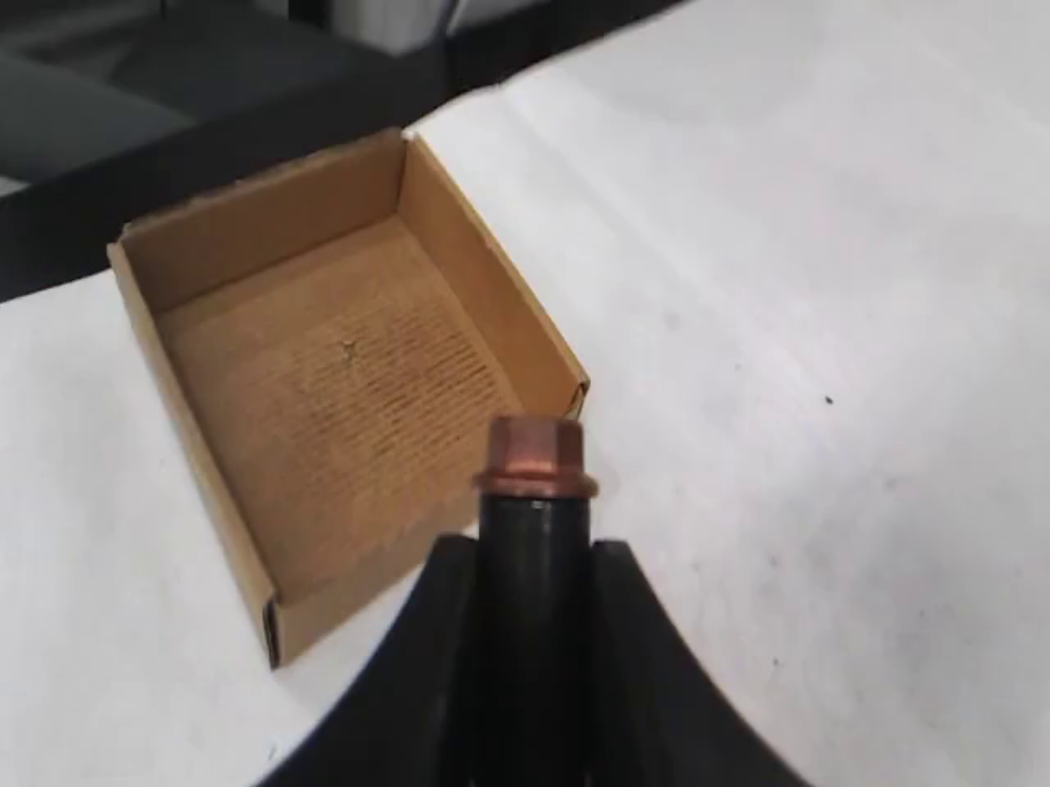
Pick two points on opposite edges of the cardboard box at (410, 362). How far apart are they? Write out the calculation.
Real size ≈ 14.0 cm
Opposite edges: (187, 453), (543, 309)
Size in pixels = √((543 - 187)² + (453 - 309)²) = 384 px
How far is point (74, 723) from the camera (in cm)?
24.1
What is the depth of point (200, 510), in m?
0.287
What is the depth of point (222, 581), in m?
0.273
